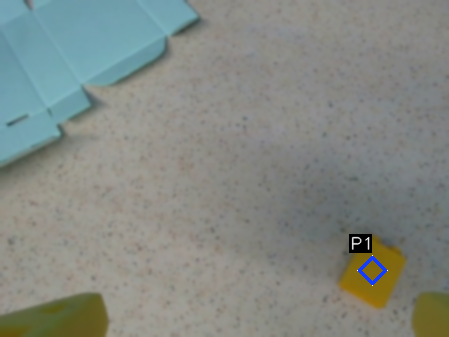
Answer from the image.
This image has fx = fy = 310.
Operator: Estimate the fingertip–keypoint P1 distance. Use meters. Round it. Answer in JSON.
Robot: {"result_m": 0.14}
